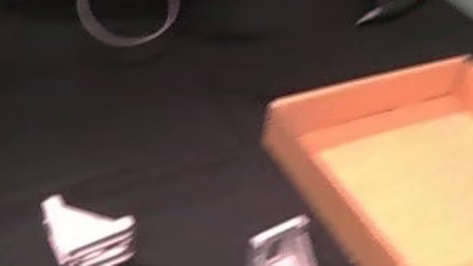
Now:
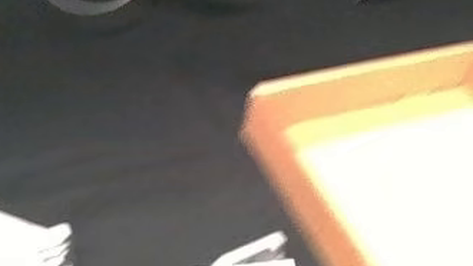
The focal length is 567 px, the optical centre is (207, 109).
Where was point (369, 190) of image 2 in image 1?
[374, 184]
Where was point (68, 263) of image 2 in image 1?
[132, 248]
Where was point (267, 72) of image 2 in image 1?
[280, 89]
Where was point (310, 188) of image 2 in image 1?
[325, 179]
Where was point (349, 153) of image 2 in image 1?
[355, 154]
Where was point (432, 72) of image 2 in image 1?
[422, 83]
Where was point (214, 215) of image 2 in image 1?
[246, 207]
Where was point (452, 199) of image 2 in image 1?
[445, 189]
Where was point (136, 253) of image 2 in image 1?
[185, 240]
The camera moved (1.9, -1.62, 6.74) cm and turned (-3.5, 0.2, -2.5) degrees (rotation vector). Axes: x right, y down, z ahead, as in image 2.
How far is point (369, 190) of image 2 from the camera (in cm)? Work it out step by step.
In image 1: (374, 184)
Lens distortion: small
With the camera's turn undone = (374, 184) rotated by (3.5, -0.2, 2.5) degrees = (368, 156)
Parallax in y = 156 - 190 = -34 px
Pixels from centre = 156 - 109 = 47 px
Depth = (focal length * move down - pixels from centre * move ahead) / parallax = (567 * (-1.62) - 47 * 6.74) / (-34) = (-918.54 - 316.78) / (-34) = -1235.32 / (-34) = 36.3 cm
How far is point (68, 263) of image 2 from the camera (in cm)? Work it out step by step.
In image 1: (132, 248)
Lens distortion: small
With the camera's turn undone = (132, 248) rotated by (3.5, -0.2, 2.5) degrees = (126, 208)
Parallax in x = 126 - 68 = 58 px
Pixels from centre = 126 - 207 = -81 px
Depth = (focal length * move right - pixels from centre * move ahead) / parallax = (567 * 1.9 - (-81) * 6.74) / 58 = (1077.3 - (-545.94)) / 58 = 1623.24 / 58 = 28.0 cm
